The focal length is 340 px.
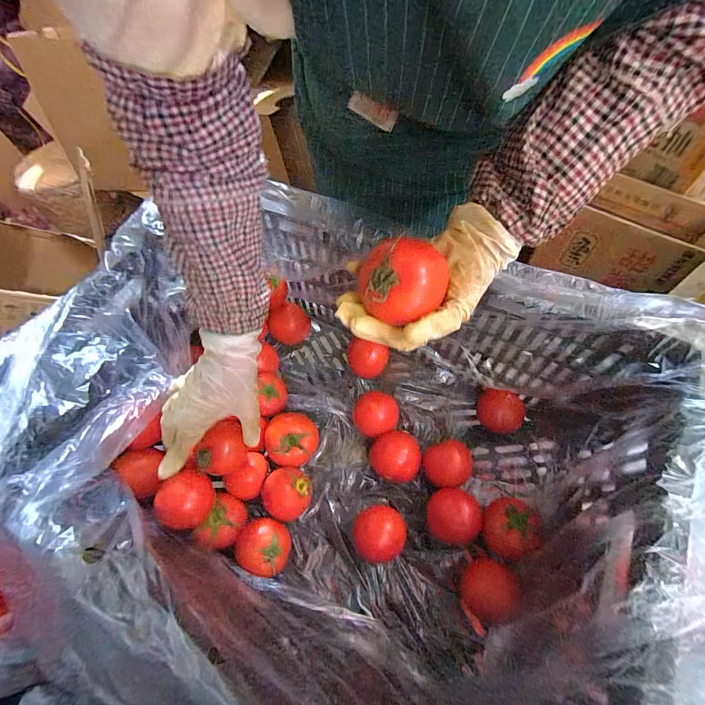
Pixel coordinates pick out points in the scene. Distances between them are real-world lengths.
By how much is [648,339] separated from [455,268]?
0.19 meters

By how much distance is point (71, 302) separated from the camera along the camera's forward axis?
1.225ft

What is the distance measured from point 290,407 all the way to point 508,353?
31.3cm

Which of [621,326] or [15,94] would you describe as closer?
[621,326]

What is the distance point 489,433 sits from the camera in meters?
0.47

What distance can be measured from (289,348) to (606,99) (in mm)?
464

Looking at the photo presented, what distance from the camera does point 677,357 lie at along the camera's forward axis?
11.39 inches

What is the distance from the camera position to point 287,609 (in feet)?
1.19

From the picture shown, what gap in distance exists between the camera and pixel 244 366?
36.8 centimetres

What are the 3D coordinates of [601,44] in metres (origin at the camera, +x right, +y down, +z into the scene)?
(0.164, -0.203, 0.224)

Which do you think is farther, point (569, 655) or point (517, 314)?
point (517, 314)

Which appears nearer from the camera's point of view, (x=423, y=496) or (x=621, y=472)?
(x=621, y=472)

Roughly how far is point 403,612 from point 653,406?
337 mm

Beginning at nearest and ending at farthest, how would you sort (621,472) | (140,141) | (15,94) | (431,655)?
(140,141) < (621,472) < (431,655) < (15,94)

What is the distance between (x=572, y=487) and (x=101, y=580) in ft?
1.44

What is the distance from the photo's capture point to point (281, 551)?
40.2 cm

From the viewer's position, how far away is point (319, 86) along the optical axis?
37.2cm

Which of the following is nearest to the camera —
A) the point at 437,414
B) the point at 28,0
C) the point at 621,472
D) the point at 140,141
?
the point at 140,141

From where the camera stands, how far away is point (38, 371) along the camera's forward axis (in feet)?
1.09

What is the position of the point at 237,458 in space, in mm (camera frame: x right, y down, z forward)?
(-139, 129, 414)

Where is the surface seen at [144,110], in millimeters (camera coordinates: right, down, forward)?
(-143, -167, 235)

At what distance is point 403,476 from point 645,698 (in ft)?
0.85

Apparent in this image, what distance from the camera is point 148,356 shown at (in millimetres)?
405
